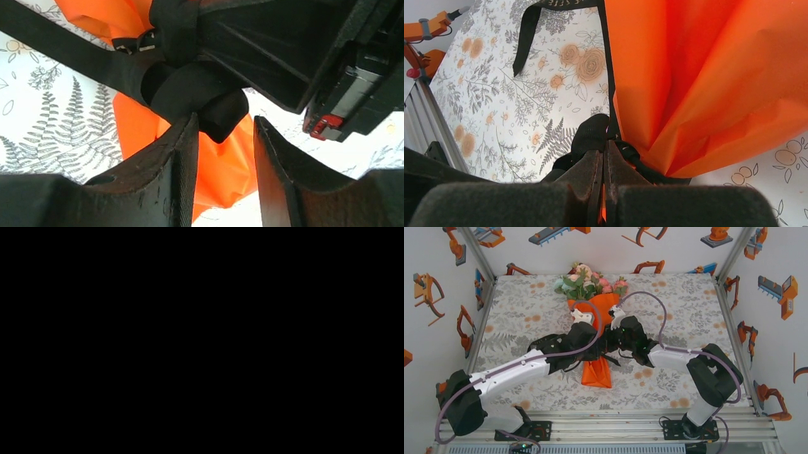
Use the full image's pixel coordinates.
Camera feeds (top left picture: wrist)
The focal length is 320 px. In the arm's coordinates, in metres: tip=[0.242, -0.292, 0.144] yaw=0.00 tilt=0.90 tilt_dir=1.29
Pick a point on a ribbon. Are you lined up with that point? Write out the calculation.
Ribbon: at (209, 104)
Spot straight below the gripper: (221, 119)
Offset right in the picture ~ -0.006 m
Offset up in the picture ~ 0.007 m
Picture right, in the arm's axes = (cos(yaw), sin(yaw)) = (cos(0.00), sin(0.00)) = (1.000, 0.000)
Picture up, in the arm's axes = (-sin(yaw), cos(yaw)) = (0.000, 1.000)
Move = offset right * picture right + offset up * picture up = -0.006 * (1.000, 0.000) + 0.007 * (0.000, 1.000) = (-0.006, 0.007) m
Goal = tip + move = (0.242, -0.292) + (-0.006, 0.007) = (0.236, -0.285) m
Length of the move = sqrt((-0.006)**2 + 0.007**2) = 0.009 m
Lined up (within 0.02 m)? 0.009 < 0.02, so yes
